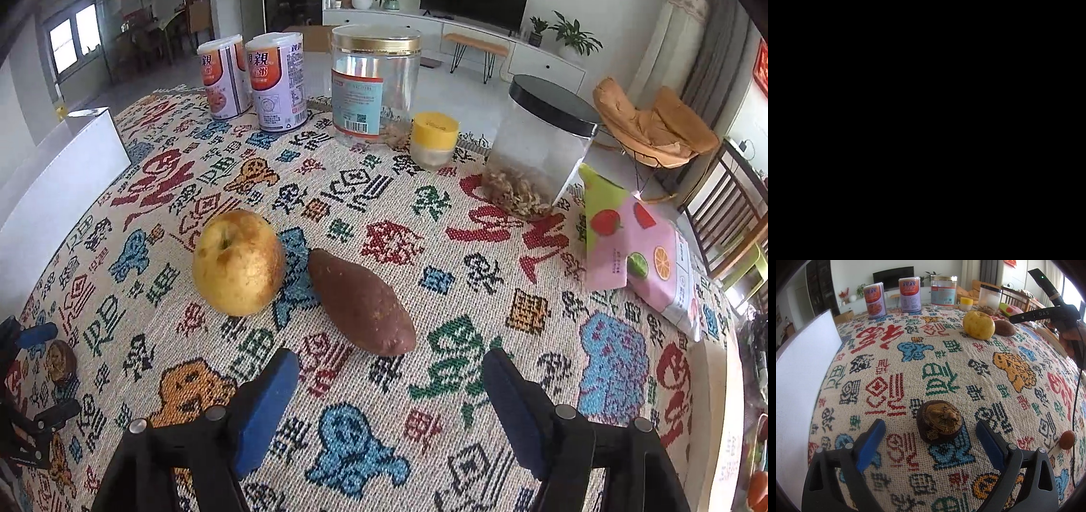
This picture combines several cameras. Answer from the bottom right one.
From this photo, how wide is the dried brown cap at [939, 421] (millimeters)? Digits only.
38
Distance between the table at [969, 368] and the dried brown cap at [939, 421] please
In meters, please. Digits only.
0.102
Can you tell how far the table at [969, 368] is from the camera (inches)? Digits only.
6.4
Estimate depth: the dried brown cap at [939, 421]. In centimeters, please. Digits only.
9.2
